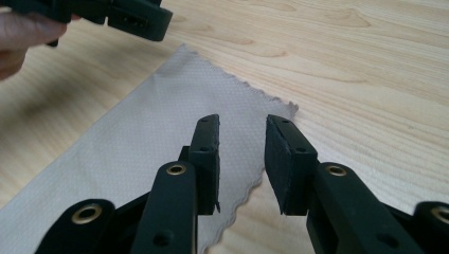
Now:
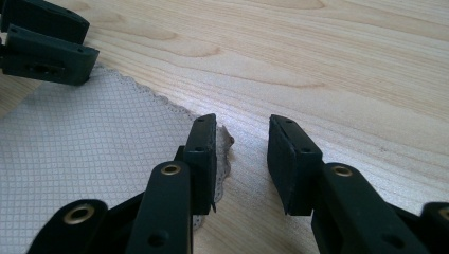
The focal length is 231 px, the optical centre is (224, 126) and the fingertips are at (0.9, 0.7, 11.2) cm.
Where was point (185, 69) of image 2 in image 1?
[260, 65]
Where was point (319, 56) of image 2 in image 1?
[363, 61]
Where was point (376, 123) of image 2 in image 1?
[407, 109]
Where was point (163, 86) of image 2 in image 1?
[243, 75]
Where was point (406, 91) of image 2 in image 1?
[433, 89]
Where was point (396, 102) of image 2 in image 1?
[424, 96]
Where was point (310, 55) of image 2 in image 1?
[356, 60]
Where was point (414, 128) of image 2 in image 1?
[437, 114]
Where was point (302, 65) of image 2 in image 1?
[349, 66]
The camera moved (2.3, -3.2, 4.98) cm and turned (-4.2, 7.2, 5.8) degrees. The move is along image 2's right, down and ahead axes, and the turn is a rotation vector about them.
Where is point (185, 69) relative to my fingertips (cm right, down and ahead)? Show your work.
Same point in image 1: (260, 65)
Lens distortion: small
Without the rotation = (260, 65) rotated by (4.2, -7.2, -5.8) degrees = (224, 45)
Parallax in x = 224 - 185 = 39 px
Pixels from centre = 224 - 224 = 0 px
Depth = (focal length * move right - pixels from centre * move ahead) / parallax = (231 * 2.3 - 0 * 4.98) / 39 = (531.3 - 0) / 39 = 531.3 / 39 = 13.6 cm
Right of the camera = (x - centre x) * depth / focal length = (185 - 224) * 13.6 / 231 = -2.3 cm
Down from the camera = (y - centre y) * depth / focal length = (69 - 126) * 13.6 / 231 = -3.4 cm
From the fingertips = (right, down, depth) - fingertips = (-2.3, -3.4, 13.6) - (0.9, 0.7, 11.2) = (-3.2, -4.1, 2.4) cm
If I closed now, would that point be between the fingertips? no
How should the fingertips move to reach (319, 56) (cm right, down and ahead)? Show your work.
Same point in image 1: (363, 61)
Lens distortion: small
Without the rotation = (363, 61) rotated by (4.2, -7.2, -5.8) degrees = (321, 35)
Parallax in y = 35 - 56 = -21 px
Pixels from centre = 35 - 126 = -91 px
Depth = (focal length * move down - pixels from centre * move ahead) / parallax = (231 * (-3.2) - (-91) * 4.98) / (-21) = (-739.2 - (-453.18)) / (-21) = -286.02 / (-21) = 13.6 cm
Right of the camera = (x - centre x) * depth / focal length = (319 - 224) * 13.6 / 231 = 5.6 cm
Down from the camera = (y - centre y) * depth / focal length = (56 - 126) * 13.6 / 231 = -4.1 cm
From the fingertips = (right, down, depth) - fingertips = (5.6, -4.1, 13.6) - (0.9, 0.7, 11.2) = (4.7, -4.8, 2.4) cm
If I closed now, would that point be between the fingertips? no
